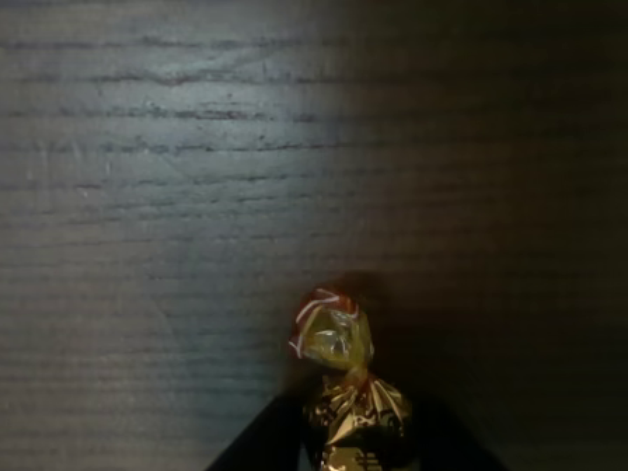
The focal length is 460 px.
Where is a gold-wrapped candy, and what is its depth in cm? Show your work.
Location: (359, 443)
Edge pixels: (307, 402), (394, 388)
Apparent size = √((394 - 307)² + (402 - 388)²) = 88 px
Actual size ≈ 1.6 cm
Depth = focal length × actual size / apparent size = 460 × 1.6 / 88 = 8.4 cm
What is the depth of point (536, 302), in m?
0.086
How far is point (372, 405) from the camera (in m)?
0.080
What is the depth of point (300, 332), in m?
0.084
